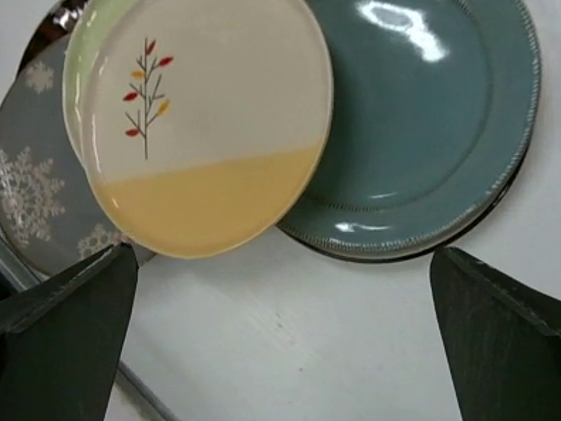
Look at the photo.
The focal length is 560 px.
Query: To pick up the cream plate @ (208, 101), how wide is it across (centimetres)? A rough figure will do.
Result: 21 centimetres
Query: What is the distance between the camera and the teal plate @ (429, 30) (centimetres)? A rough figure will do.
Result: 37 centimetres
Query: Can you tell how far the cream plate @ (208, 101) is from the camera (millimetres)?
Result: 397 millimetres
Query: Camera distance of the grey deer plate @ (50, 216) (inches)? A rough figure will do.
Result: 19 inches
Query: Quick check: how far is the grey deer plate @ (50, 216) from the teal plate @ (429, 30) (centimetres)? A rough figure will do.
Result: 34 centimetres
